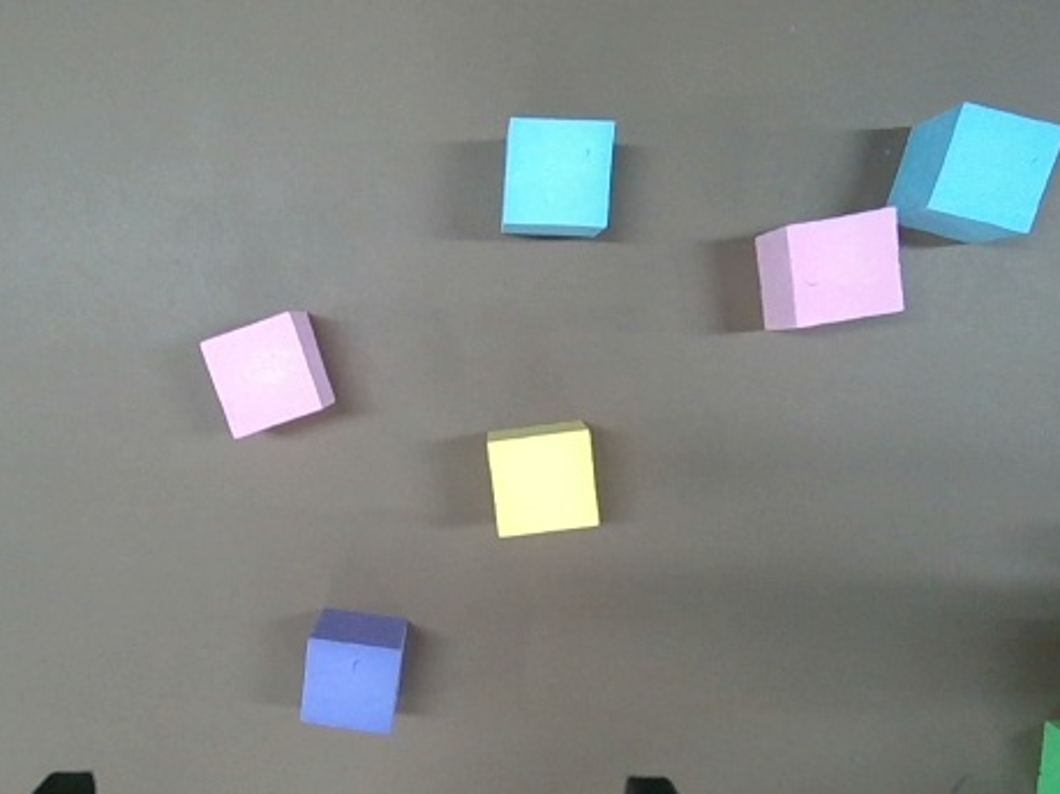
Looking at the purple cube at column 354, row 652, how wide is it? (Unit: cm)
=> I'd say 6.1 cm.
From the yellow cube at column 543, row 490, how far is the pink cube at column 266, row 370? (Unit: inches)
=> My estimate is 7.3 in.
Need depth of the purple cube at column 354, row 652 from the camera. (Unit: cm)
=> I'd say 57.7 cm.
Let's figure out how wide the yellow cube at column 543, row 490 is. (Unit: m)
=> roughly 0.062 m
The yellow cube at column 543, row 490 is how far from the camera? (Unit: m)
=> Somewhere near 0.548 m.
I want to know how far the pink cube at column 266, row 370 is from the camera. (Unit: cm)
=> It's roughly 55.0 cm from the lens.
